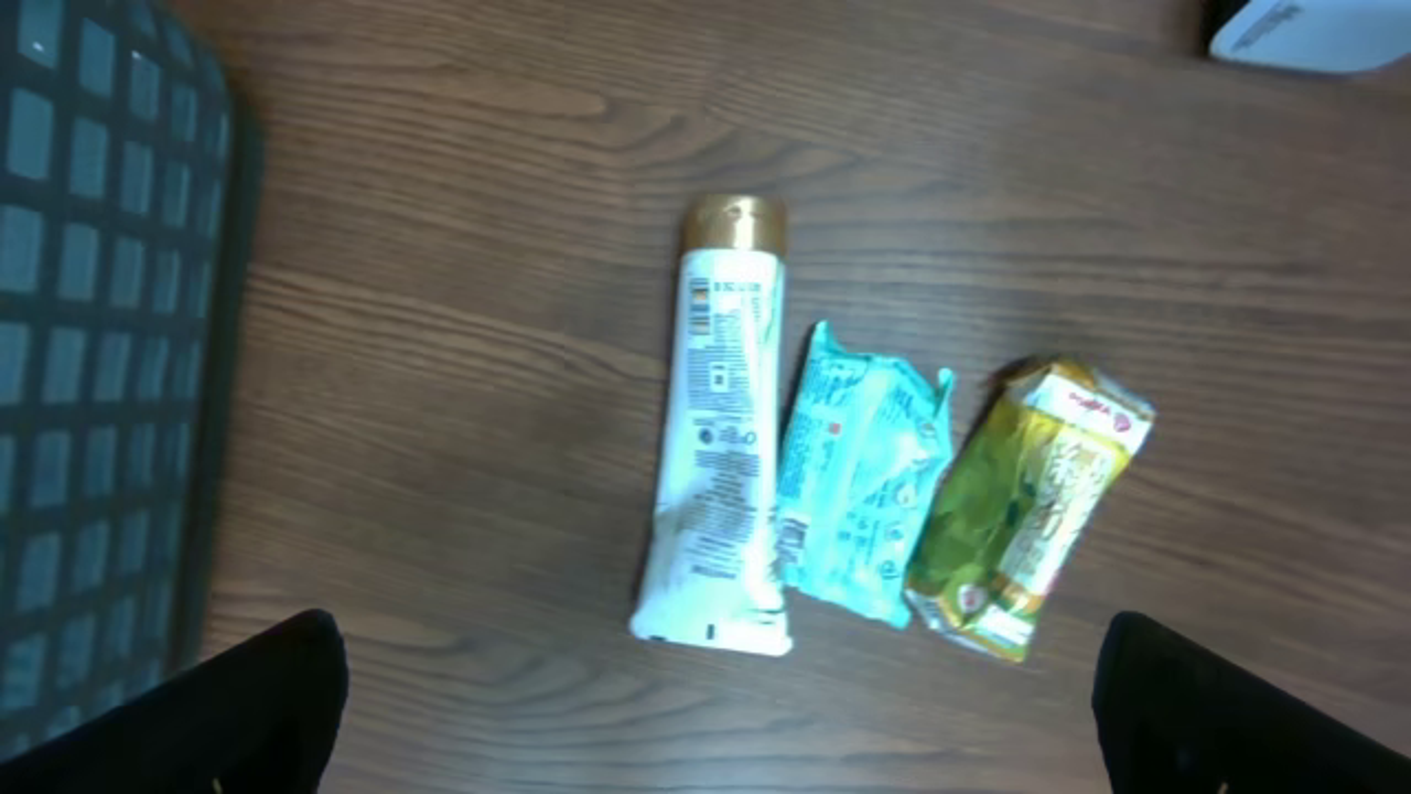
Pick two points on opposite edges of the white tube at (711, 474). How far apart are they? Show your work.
Actual size ~ 21.1 cm
Endpoints: (711, 197), (711, 647)
Size in pixels = 647 - 197 = 450 px
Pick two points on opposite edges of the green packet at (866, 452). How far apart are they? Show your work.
Actual size ~ 12.1 cm
Endpoints: (828, 600), (892, 357)
Size in pixels = sqrt((892 - 828)**2 + (600 - 357)**2) = 251 px
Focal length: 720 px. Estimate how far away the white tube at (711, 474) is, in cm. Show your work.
Depth = focal length * actual size / size in pixels = 720 * 21.1 / 450 = 33.8 cm
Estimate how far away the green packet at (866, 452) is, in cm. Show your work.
Depth = focal length * actual size / size in pixels = 720 * 12.1 / 251 = 34.7 cm
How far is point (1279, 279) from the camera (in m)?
0.362
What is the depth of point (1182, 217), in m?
0.363
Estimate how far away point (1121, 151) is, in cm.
36.3
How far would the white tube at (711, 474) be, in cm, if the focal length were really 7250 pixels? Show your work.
Depth = focal length * actual size / size in pixels = 7250 * 21.1 / 450 = 339.9 cm
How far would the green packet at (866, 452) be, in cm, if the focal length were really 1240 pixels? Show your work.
Depth = focal length * actual size / size in pixels = 1240 * 12.1 / 251 = 59.8 cm
